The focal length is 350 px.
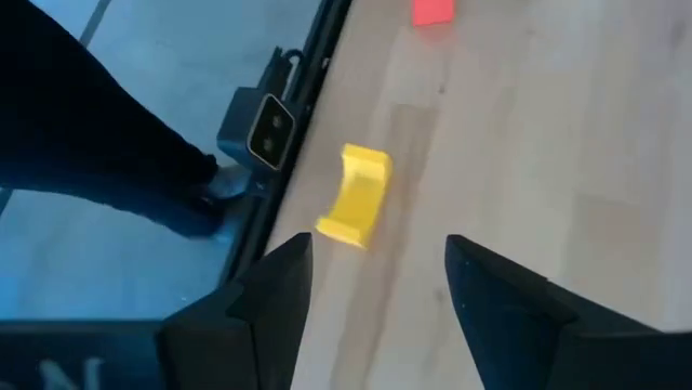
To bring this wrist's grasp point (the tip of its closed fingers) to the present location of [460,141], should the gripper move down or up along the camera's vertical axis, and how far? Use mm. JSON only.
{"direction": "up", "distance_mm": 56}

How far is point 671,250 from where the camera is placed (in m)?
0.196

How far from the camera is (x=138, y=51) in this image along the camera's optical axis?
1.340 meters

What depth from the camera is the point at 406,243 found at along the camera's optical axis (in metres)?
0.234

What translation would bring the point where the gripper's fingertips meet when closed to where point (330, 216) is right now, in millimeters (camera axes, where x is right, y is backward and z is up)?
(-20, -122, 5)

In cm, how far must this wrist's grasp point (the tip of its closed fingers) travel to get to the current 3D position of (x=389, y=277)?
12.9

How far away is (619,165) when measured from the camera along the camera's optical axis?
0.214 metres

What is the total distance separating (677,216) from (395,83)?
19.2 centimetres

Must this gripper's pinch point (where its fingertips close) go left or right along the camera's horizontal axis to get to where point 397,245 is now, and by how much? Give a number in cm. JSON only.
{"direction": "right", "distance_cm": 2.5}

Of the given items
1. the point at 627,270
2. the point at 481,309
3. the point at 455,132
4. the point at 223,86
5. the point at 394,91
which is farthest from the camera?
the point at 223,86

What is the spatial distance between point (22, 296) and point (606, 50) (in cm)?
172.1

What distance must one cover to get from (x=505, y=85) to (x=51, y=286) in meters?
1.550

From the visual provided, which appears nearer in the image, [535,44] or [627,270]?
[627,270]

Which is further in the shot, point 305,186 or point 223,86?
point 223,86

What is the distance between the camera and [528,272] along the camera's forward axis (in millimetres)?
79

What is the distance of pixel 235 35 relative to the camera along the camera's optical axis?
1.218m

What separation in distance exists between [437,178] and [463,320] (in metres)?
0.157

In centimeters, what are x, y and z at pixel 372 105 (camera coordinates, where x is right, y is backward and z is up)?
(2.2, -26.8, 6.8)

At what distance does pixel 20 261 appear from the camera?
1287 millimetres

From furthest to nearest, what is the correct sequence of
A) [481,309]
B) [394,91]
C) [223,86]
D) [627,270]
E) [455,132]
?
[223,86], [394,91], [455,132], [627,270], [481,309]

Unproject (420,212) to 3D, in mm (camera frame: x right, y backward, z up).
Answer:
(51, -238, -12)

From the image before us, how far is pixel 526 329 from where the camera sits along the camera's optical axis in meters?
0.067

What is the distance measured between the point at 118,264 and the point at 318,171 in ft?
3.910

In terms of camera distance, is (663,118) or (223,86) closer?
(663,118)

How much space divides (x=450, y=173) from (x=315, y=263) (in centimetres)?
11.2

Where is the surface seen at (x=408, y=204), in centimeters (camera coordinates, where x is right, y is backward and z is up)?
(4.4, -24.1, -0.6)

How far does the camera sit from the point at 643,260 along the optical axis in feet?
0.649
